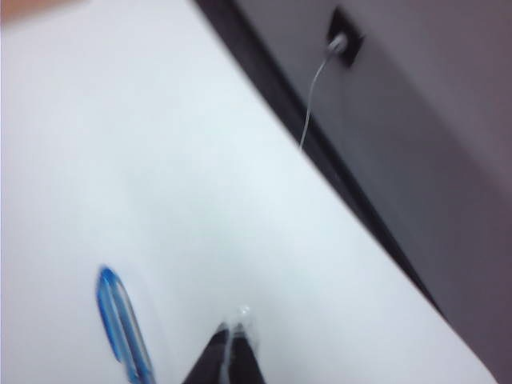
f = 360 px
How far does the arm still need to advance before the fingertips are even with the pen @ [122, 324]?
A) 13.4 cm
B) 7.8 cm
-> B
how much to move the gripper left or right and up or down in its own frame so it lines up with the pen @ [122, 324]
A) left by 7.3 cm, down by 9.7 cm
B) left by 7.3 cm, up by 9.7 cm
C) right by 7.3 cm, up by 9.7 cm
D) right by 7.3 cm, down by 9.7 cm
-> A
